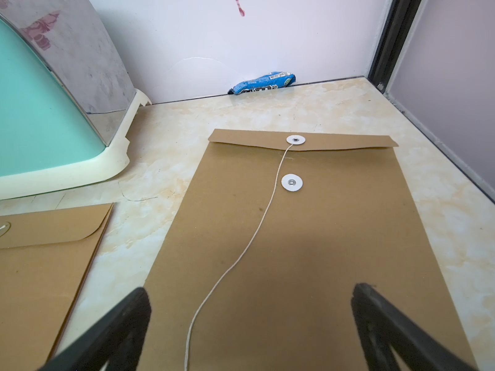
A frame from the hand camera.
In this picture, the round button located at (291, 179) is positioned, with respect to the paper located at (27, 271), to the right.
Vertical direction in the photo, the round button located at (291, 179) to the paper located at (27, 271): down.
